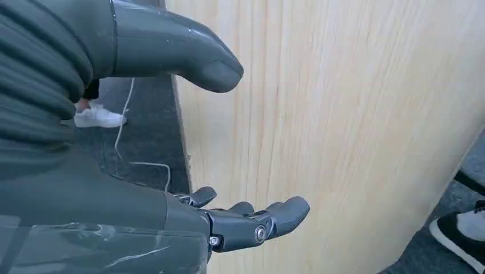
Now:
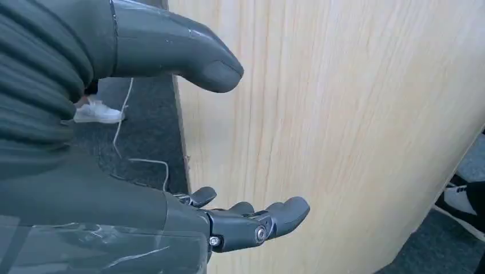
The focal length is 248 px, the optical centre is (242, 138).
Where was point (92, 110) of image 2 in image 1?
[94, 114]
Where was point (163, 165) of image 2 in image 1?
[165, 168]
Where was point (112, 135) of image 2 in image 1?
[114, 139]
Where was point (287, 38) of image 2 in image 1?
[286, 36]
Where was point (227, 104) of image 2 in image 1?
[227, 104]
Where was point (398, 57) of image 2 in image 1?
[398, 54]
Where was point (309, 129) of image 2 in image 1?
[310, 128]
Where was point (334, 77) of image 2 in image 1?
[334, 75]
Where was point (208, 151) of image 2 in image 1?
[208, 151]
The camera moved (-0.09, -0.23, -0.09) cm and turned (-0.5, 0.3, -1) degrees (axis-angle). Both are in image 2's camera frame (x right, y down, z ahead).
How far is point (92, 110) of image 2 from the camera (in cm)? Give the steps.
Match in image 1: (94, 114)
Lens distortion: small
Without the rotation = (94, 114) rotated by (0.5, -0.3, 1) degrees = (93, 109)
Disparity in x = 93 − 92 = 1 px, too small to triangulate
Estimated depth ≈ 103.9 cm
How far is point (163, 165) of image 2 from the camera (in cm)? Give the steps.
Match in image 1: (165, 168)
Lens distortion: small
Without the rotation = (165, 168) rotated by (0.5, -0.3, 1) degrees = (163, 164)
Disparity in y = 164 − 165 = -1 px, too small to triangulate
Estimated depth ≈ 95.7 cm
